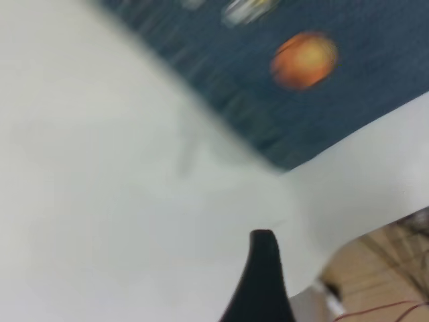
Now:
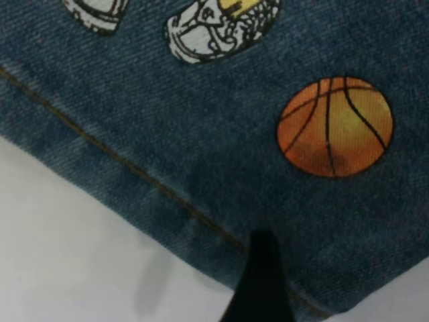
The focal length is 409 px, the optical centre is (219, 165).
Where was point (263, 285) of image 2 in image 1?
on the gripper
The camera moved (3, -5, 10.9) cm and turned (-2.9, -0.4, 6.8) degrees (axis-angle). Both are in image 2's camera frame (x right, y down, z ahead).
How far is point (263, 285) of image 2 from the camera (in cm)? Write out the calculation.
Match in image 1: it moves with the camera, so can't triangulate
Depth ≈ 9.3 cm
